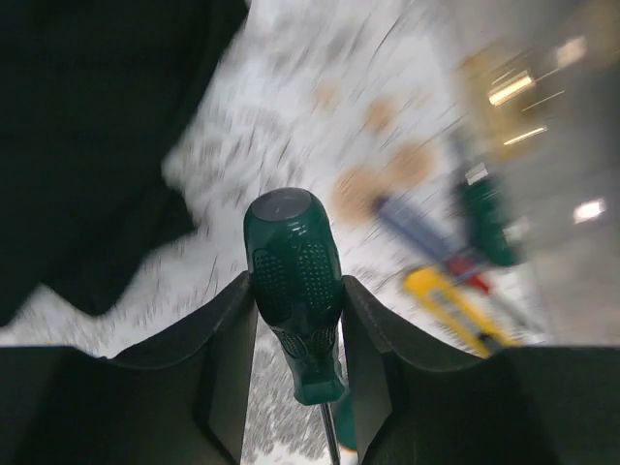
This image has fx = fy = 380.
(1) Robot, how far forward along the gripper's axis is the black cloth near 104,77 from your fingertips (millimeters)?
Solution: ~120 millimeters
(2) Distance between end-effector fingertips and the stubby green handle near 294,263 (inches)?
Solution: ~1.1 inches
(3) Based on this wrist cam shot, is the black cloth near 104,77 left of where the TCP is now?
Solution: Yes
